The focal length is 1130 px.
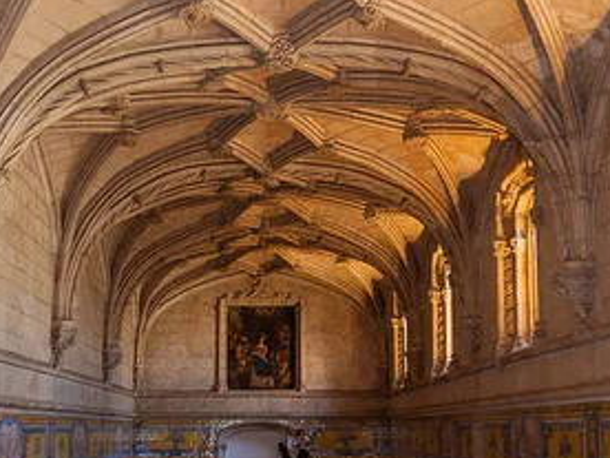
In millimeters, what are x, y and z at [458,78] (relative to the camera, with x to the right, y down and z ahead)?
(1855, -1816, 13658)

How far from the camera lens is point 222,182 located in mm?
21179

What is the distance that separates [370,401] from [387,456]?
5.24 feet

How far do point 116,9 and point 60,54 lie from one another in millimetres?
868

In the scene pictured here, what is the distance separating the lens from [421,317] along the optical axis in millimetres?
24375

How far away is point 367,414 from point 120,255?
30.4 ft

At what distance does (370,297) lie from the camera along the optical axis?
3115 cm

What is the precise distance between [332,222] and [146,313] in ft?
26.5

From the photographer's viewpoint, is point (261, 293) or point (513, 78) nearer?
point (513, 78)

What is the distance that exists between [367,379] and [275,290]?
3569 mm

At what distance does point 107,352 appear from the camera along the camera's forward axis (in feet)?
82.7

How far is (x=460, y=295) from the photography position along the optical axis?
1901cm

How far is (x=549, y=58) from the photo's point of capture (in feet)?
40.5

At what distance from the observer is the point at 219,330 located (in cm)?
3145

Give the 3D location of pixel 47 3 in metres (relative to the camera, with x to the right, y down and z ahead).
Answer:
(-2.78, -2.44, 12.20)

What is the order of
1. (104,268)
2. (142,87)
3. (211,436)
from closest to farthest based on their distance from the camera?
(142,87), (104,268), (211,436)

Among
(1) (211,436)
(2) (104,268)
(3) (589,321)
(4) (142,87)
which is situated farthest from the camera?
(1) (211,436)

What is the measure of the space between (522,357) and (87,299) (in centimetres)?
1027

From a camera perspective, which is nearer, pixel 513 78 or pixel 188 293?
pixel 513 78

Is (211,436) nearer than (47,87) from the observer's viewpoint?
No

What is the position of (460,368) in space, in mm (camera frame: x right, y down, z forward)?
(2692, 2406, 19549)

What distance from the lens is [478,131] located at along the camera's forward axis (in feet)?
52.6

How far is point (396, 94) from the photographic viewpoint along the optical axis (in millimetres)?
15437
